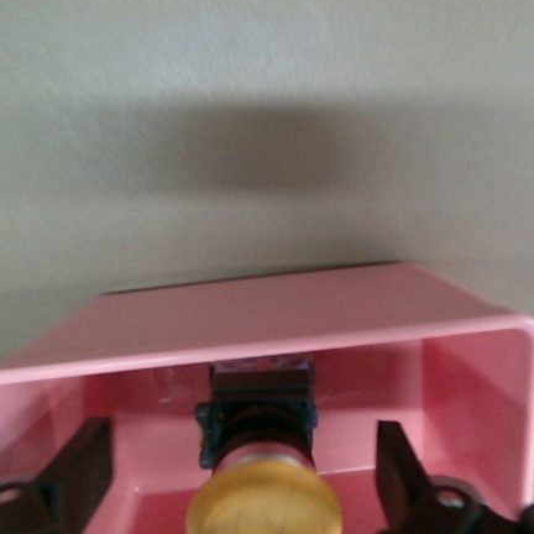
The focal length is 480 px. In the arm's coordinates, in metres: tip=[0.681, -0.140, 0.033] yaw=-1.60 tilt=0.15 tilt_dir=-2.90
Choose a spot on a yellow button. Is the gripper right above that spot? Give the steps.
Yellow button: at (258, 507)
Spot straight below the gripper: (249, 385)
Offset right in the image: about 0.003 m
Offset up in the image: about 0.013 m, after correcting for the viewing angle (in raw pixels, the point is below the landing spot)
Image right, in the arm's axes = (cos(yaw), sin(yaw)) = (cos(-1.60), sin(-1.60)) = (-0.029, -1.000)
Image up, in the arm's axes = (-sin(yaw), cos(yaw)) = (1.000, -0.029)
Move = offset right * image right + offset up * image up = 0.003 * (-0.029, -1.000) + 0.013 * (1.000, -0.029) = (0.013, -0.003) m
New position = tip + move = (0.681, -0.140) + (0.013, -0.003) = (0.694, -0.143) m
Distance to move = sqrt(0.013^2 + (-0.003)^2) = 0.013 m
Lined up (within 0.02 m)? 0.013 < 0.02, so yes
